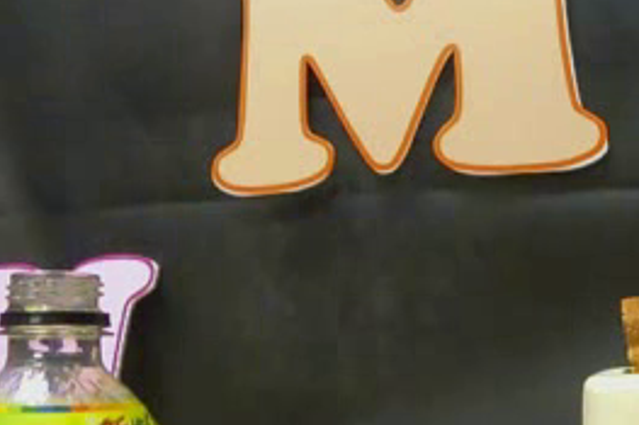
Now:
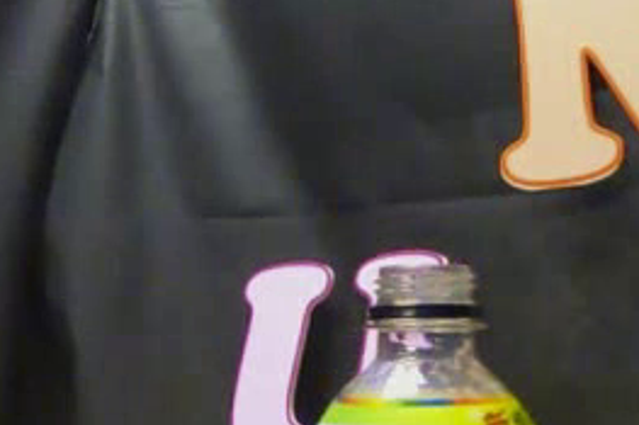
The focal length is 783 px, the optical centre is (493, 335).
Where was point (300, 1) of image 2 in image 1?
out of view
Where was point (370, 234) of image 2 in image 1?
[83, 237]
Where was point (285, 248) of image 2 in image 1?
[0, 250]
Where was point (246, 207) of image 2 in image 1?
out of view
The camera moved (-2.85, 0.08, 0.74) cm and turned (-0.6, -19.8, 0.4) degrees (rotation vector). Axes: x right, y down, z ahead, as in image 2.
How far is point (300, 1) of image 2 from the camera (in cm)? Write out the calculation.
Match in image 1: out of view, so can't triangulate
Depth ~ 108.9 cm
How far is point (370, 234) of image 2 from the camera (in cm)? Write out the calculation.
Match in image 1: (83, 237)
Lens distortion: too large to triangulate
Depth ~ 101.4 cm
